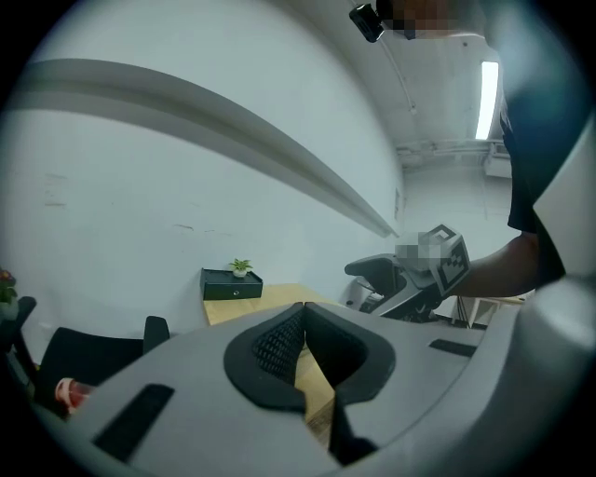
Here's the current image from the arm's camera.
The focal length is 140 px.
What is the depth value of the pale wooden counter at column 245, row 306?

About 0.478 m

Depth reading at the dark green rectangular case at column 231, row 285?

About 0.496 m

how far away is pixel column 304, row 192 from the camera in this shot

About 0.901 m

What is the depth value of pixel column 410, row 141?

About 1.865 m

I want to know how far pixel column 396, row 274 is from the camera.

About 0.209 m

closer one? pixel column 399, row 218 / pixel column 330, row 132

Pixel column 330, row 132

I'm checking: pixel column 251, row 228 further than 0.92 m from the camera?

No

